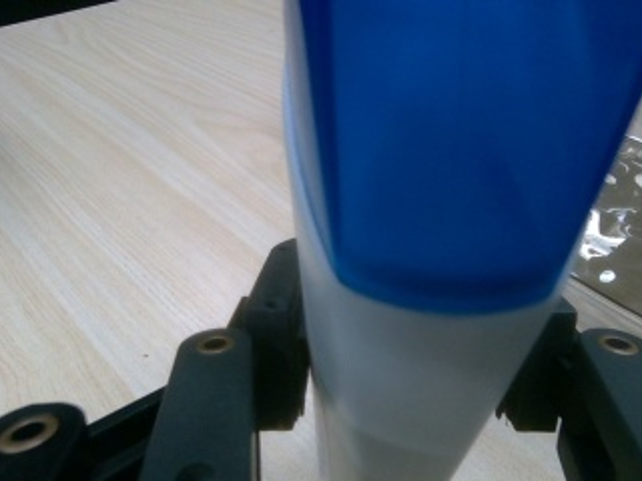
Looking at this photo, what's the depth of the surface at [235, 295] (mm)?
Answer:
~204mm.
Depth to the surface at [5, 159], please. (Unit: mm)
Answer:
~285mm.
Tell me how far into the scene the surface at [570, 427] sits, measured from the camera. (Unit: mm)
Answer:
~69mm.
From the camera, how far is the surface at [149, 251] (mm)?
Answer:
~226mm.
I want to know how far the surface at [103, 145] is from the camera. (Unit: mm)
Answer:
~294mm.
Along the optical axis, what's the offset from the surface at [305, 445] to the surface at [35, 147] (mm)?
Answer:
~138mm.
